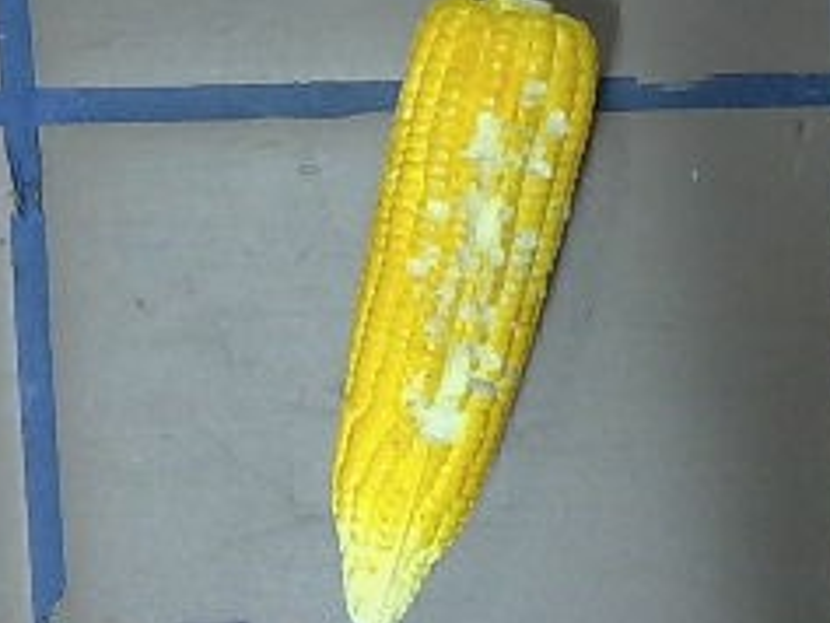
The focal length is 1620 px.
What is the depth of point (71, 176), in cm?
46.7
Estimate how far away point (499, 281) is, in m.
0.43
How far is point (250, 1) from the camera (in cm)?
46.2
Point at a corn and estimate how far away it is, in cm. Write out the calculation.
Location: (499, 96)
Endpoints: (361, 292), (535, 335)
Size in the image = sqrt((535 - 361)**2 + (335 - 292)**2) = 179 px
Actual size ~ 4.8 cm
Distance = focal length * actual size / size in the image = 1620 * 4.8 / 179 = 43.4 cm
